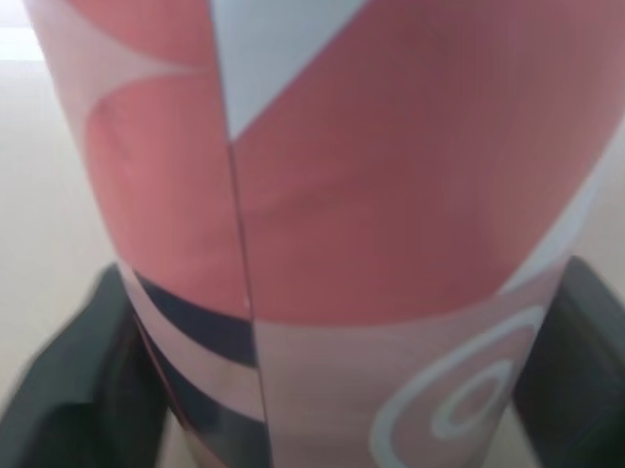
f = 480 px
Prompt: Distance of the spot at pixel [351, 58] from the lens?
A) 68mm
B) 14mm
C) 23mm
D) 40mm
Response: D)

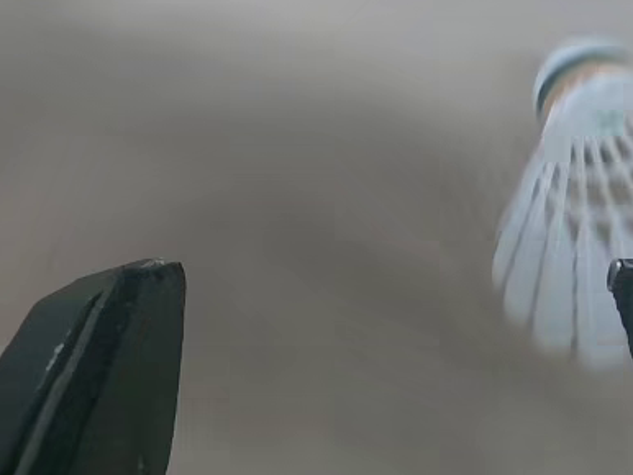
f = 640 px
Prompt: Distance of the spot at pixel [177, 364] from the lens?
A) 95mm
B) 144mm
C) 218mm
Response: A)

